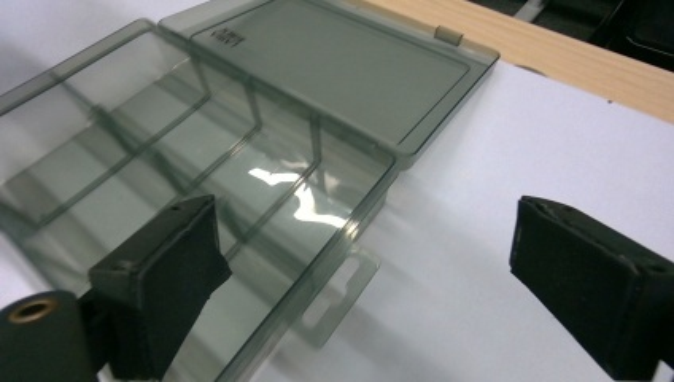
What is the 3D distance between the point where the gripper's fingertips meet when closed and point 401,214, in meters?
0.081

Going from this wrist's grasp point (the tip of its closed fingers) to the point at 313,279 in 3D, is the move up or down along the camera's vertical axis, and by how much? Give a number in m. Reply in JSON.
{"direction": "down", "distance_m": 0.027}

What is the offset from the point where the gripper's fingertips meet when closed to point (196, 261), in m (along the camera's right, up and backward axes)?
(-0.041, -0.010, 0.033)

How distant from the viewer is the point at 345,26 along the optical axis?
276 millimetres

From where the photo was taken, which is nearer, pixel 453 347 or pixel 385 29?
pixel 453 347

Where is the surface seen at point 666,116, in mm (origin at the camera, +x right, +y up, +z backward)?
(242, 54, -252)

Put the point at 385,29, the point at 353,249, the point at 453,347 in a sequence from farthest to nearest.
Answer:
1. the point at 385,29
2. the point at 353,249
3. the point at 453,347

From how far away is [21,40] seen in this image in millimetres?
281

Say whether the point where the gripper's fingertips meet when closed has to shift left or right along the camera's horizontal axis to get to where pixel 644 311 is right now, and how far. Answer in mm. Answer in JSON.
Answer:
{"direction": "right", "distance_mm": 46}

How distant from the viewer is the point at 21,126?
0.647 feet

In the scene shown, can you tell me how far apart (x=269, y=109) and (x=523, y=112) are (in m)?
0.163

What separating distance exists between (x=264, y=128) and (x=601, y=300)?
19.1 centimetres

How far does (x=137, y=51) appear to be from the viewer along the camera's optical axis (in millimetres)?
227

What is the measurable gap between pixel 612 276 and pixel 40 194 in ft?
0.861

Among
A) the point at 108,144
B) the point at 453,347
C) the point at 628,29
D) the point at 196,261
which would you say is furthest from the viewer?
the point at 628,29

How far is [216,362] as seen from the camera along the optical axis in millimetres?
151

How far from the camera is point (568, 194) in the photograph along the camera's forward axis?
0.628 feet

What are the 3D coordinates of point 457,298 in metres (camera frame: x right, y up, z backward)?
(0.057, -0.051, -0.164)

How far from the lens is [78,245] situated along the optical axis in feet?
0.597

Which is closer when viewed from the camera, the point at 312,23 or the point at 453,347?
the point at 453,347

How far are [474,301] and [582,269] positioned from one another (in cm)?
9.8

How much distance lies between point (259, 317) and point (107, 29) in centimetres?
28.0

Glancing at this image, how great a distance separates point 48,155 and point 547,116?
0.318 metres

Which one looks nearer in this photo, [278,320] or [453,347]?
[278,320]

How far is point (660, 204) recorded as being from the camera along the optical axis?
0.186 meters

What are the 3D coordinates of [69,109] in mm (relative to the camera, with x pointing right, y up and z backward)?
(-166, 50, -212)

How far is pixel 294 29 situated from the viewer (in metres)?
0.275
